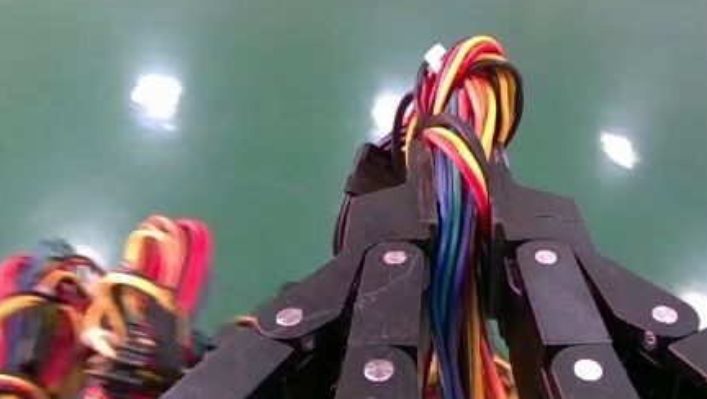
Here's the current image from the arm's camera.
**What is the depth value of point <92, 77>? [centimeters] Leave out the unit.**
213

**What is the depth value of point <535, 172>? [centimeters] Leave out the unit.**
208

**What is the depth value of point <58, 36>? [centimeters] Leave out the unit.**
228

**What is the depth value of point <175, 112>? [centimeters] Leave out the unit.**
206

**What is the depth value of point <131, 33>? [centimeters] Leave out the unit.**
236

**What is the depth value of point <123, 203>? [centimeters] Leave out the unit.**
174

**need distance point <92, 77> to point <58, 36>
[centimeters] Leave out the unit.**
27

